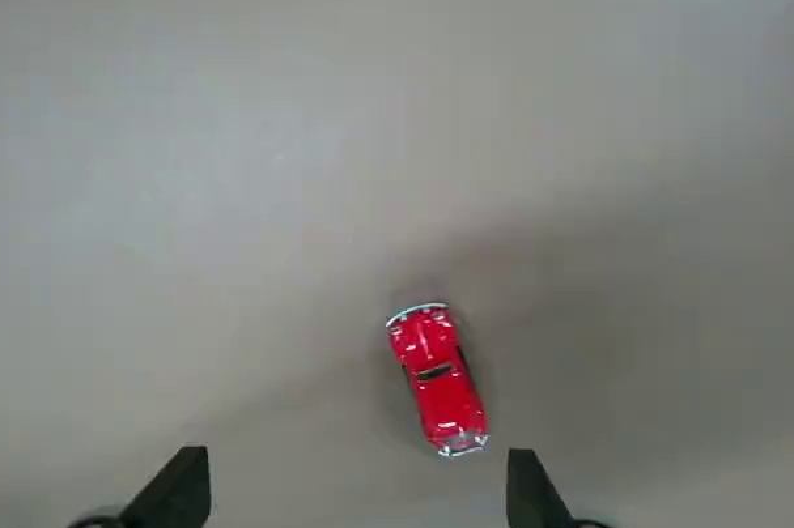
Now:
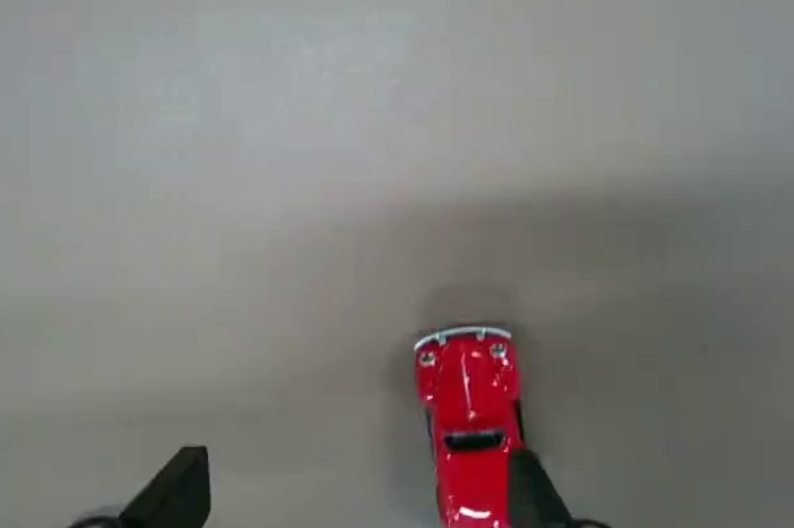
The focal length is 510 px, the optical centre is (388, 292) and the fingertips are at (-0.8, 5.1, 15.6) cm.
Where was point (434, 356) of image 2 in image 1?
[400, 328]
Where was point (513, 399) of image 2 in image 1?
[455, 344]
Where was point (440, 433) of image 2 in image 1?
[412, 374]
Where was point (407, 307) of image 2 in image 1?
[376, 304]
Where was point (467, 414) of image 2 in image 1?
[426, 358]
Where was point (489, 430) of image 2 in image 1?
[442, 364]
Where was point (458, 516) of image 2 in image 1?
[435, 427]
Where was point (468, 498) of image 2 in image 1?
[438, 413]
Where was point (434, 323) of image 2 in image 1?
[396, 310]
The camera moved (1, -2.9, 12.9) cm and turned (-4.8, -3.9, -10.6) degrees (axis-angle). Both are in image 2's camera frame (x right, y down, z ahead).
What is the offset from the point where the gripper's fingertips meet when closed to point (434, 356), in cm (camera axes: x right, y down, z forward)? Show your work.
Match in image 1: (400, 328)
Lens distortion: small
Without the rotation = (400, 328) rotated by (4.8, 3.9, 10.6) degrees = (432, 290)
Shift in y = 290 - 356 = -66 px
Pixels from centre = 290 - 292 = -2 px
Depth = (focal length * move down - pixels from centre * move ahead) / shift = (510 * (-2.9) - (-2) * 12.9) / (-66) = (-1479 - (-25.8)) / (-66) = -1453.2 / (-66) = 22.0 cm
Right of the camera = (x - centre x) * depth / focal length = (434 - 388) * 22.0 / 510 = 2.0 cm
Down from the camera = (y - centre y) * depth / focal length = (356 - 292) * 22.0 / 510 = 2.8 cm
From the fingertips = (right, down, depth) - fingertips = (2.0, 2.8, 22.0) - (-0.8, 5.1, 15.6) = (2.8, -2.3, 6.4) cm
Between the fingers? no
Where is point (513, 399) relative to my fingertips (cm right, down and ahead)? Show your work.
Match in image 1: (455, 344)
Lens distortion: small
Without the rotation = (455, 344) rotated by (4.8, 3.9, 10.6) degrees = (483, 316)
Shift in y = 316 - 399 = -83 px
Pixels from centre = 316 - 292 = 24 px
Depth = (focal length * move down - pixels from centre * move ahead) / shift = (510 * (-2.9) - 24 * 12.9) / (-83) = (-1479 - 309.6) / (-83) = -1788.6 / (-83) = 21.5 cm
Right of the camera = (x - centre x) * depth / focal length = (513 - 388) * 21.5 / 510 = 5.3 cm
Down from the camera = (y - centre y) * depth / focal length = (399 - 292) * 21.5 / 510 = 4.5 cm
From the fingertips = (right, down, depth) - fingertips = (5.3, 4.5, 21.5) - (-0.8, 5.1, 15.6) = (6.1, -0.6, 5.9) cm
Between the fingers? no
